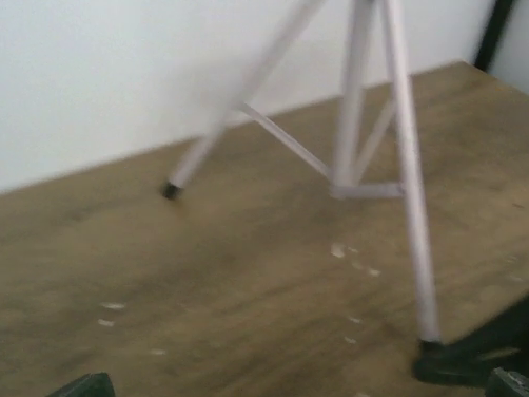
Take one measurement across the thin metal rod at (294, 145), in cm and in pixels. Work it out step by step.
True size ~ 11.8 cm
Opposite edges: (243, 104), (328, 172)
Apparent size = sqrt((328 - 243)**2 + (172 - 104)**2) = 109 px
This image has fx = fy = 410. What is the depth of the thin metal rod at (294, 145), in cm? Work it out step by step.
Distance from the camera = focal length * true size / apparent size = 410 * 11.8 / 109 = 44.4 cm
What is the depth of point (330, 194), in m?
0.516
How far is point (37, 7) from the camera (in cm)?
40.9
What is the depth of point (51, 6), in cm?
41.4
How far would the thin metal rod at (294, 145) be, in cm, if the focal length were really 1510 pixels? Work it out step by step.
Distance from the camera = focal length * true size / apparent size = 1510 * 11.8 / 109 = 163.5 cm
